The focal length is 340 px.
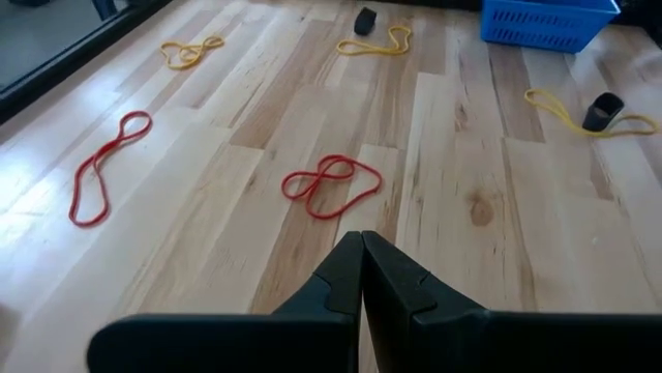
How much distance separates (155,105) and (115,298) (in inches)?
8.68

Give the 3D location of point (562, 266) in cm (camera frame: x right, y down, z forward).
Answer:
(16.5, 5.6, 23.9)

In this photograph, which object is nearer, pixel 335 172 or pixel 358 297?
pixel 358 297

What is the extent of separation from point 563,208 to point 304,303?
0.942ft

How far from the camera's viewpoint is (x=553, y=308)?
22.0cm

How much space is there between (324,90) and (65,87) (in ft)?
0.979

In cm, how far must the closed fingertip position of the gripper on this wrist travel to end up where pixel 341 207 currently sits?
16.4

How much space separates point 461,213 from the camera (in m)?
0.269

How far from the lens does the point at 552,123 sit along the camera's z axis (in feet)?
1.129

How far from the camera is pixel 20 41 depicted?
2232 mm

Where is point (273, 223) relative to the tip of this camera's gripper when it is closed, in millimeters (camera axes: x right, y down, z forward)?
(-57, 7, 154)

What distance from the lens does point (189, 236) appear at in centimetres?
25.5

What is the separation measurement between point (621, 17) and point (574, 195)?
1.302ft

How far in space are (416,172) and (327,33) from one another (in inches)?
10.98

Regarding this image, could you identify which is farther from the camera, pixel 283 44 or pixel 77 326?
pixel 283 44

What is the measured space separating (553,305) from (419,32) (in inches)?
15.53

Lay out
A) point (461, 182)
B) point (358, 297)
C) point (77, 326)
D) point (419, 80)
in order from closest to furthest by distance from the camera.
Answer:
point (358, 297)
point (77, 326)
point (461, 182)
point (419, 80)

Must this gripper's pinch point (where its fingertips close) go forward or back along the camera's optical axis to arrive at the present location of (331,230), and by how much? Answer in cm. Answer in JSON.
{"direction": "forward", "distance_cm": 15.0}

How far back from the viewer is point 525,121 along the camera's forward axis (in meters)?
0.345

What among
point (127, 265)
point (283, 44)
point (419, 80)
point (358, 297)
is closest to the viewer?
point (358, 297)

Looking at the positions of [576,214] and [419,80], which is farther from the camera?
[419,80]

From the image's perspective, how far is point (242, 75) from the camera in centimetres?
40.2

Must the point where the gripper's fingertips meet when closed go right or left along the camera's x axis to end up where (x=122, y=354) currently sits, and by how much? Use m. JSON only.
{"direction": "left", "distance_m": 0.033}

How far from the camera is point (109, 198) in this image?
0.912 ft

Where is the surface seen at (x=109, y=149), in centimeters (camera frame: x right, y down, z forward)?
(-21.3, -3.8, 31.6)

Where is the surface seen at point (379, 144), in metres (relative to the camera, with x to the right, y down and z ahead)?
(0.044, -0.043, 0.323)

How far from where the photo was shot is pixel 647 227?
0.261 m
